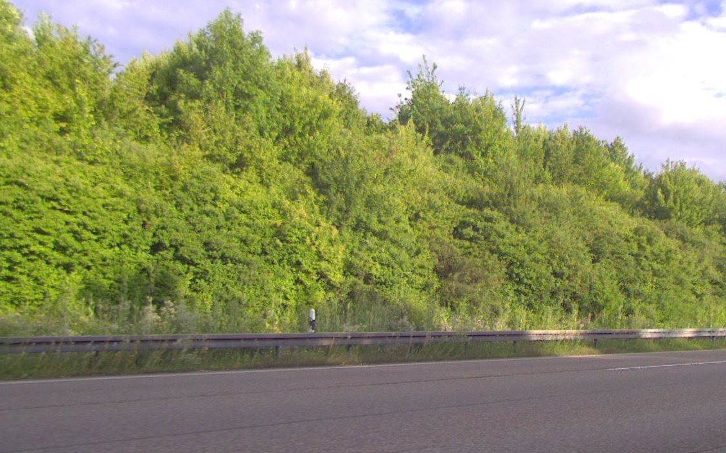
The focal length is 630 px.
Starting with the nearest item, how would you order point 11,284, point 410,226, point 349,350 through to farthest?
point 349,350 → point 11,284 → point 410,226

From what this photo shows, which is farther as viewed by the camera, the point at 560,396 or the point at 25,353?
the point at 25,353

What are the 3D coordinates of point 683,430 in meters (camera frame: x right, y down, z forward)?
(3.46, 2.11, 6.51)

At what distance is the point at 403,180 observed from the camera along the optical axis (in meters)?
29.3

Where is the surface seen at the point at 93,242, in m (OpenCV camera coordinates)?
(-7.71, 0.47, 18.55)

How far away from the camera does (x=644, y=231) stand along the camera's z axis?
31952 millimetres

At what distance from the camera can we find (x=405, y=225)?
25.5m

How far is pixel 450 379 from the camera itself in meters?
10.7

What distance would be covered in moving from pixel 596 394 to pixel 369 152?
780 inches

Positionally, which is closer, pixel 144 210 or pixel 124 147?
pixel 144 210

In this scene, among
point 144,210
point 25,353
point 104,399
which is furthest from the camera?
point 144,210

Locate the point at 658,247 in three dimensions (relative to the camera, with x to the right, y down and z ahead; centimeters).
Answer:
(1497, 102, 3139)

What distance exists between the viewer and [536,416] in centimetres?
720

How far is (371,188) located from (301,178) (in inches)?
193

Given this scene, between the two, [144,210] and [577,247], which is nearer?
[144,210]

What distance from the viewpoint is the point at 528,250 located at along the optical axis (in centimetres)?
2657

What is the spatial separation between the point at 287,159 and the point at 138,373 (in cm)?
2057

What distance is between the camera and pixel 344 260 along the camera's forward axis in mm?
23030

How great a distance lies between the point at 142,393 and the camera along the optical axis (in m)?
9.01

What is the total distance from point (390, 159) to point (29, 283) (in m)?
16.1

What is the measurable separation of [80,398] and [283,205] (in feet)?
47.6

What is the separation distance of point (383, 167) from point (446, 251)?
19.4ft

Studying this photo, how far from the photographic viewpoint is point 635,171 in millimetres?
59323
